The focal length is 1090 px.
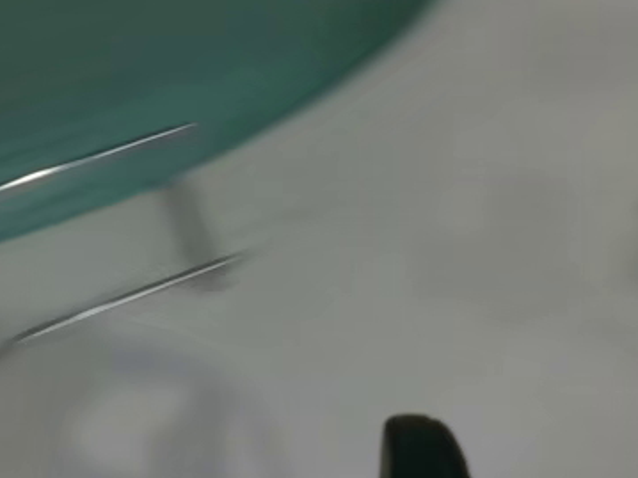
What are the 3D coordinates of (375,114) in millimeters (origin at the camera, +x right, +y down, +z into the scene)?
(21, -46, 406)

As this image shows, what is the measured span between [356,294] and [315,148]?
55 mm

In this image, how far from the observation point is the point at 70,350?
1.188 feet

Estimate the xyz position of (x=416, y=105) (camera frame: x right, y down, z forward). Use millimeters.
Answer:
(36, -50, 411)

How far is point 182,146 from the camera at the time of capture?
0.356 meters

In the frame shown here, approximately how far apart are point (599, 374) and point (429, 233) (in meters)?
0.083

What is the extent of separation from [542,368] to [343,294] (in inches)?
3.17

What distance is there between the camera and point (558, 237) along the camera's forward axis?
42.0 centimetres

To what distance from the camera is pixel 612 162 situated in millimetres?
430

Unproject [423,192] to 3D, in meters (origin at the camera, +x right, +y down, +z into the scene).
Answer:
(0.039, -0.017, 0.407)

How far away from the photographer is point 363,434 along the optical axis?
388 millimetres

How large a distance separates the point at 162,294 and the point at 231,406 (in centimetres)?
4.6

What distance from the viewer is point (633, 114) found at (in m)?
0.435

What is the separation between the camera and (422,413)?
395 mm

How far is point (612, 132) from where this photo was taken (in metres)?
0.431

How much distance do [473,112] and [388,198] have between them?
1.90 inches

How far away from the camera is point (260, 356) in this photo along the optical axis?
0.381 meters

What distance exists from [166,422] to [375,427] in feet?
0.247
